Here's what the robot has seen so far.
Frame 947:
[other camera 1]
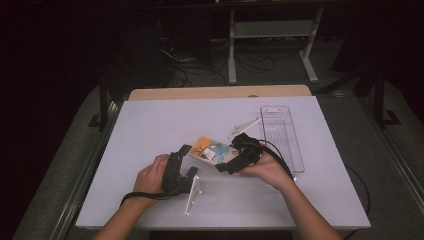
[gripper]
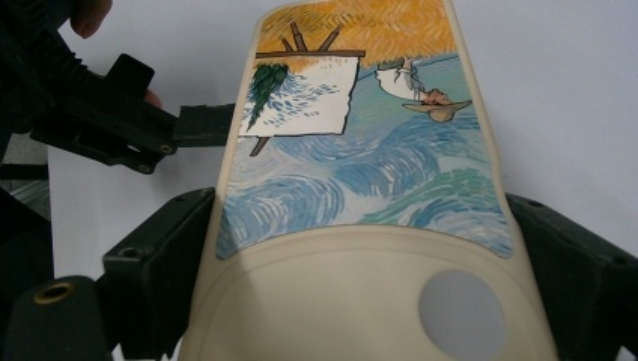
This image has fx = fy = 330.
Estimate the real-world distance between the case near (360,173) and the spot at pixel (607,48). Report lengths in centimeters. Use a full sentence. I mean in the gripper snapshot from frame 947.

distance from the case near (360,173) to the spot at pixel (607,48) is roughly 21.5 centimetres

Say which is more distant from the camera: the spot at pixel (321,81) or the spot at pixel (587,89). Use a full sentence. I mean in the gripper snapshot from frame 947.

Of the spot at pixel (321,81) and the spot at pixel (587,89), the one with the larger depth is the spot at pixel (587,89).

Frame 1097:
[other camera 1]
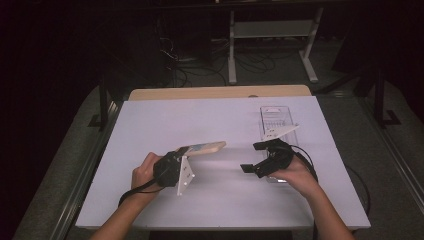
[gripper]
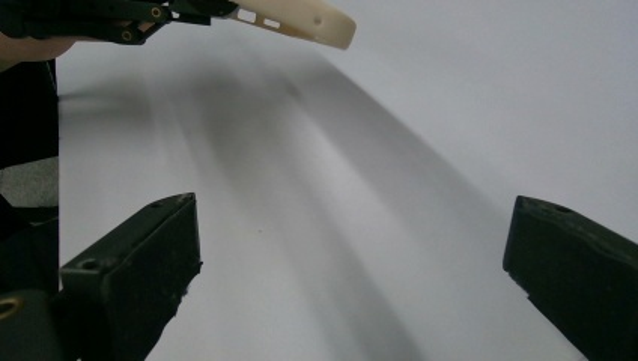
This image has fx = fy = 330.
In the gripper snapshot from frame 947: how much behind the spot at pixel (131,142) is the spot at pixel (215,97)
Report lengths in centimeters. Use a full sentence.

The spot at pixel (215,97) sits deeper in the scene than the spot at pixel (131,142), by 8.5 centimetres.

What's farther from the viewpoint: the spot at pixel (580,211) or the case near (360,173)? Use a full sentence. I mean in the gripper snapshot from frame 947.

Comparing the spot at pixel (580,211) with the case near (360,173), the object at greater depth is the spot at pixel (580,211).

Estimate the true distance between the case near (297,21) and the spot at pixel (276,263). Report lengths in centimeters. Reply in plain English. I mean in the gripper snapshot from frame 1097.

Straight-line distance, the case near (297,21) to the spot at pixel (276,263): 14.6 centimetres.

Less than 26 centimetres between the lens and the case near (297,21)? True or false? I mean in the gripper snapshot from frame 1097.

true

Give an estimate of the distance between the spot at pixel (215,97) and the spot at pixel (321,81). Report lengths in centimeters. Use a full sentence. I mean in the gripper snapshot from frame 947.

The distance of the spot at pixel (215,97) from the spot at pixel (321,81) is about 17.5 centimetres.

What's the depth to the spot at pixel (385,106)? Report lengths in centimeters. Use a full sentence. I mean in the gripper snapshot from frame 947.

The depth at the spot at pixel (385,106) is 9.1 centimetres.

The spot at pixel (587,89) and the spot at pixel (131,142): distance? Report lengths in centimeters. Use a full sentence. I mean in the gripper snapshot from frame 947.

The spot at pixel (587,89) and the spot at pixel (131,142) are 25.4 centimetres apart.

